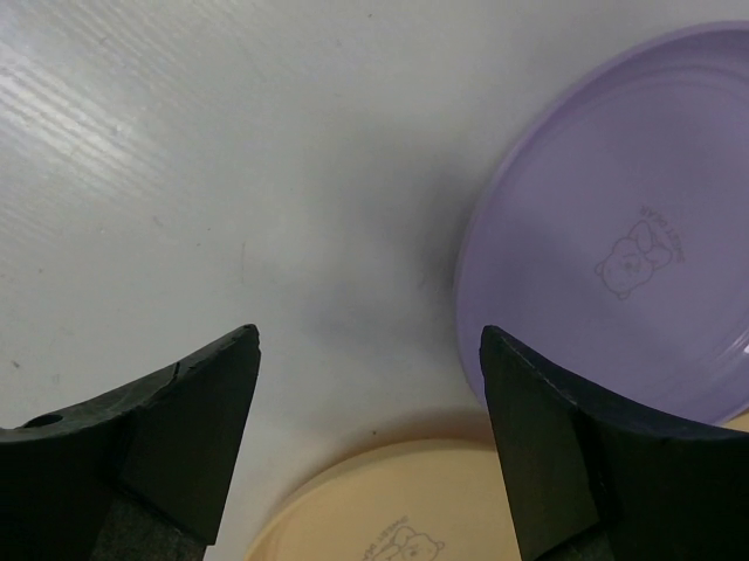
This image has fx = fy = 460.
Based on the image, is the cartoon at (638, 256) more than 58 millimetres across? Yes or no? No.
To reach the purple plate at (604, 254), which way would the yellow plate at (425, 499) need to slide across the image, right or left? Right.
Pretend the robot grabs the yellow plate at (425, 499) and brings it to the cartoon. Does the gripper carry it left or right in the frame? Right.
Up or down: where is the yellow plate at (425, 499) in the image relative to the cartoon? Down.
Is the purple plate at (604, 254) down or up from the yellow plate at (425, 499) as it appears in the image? Up.
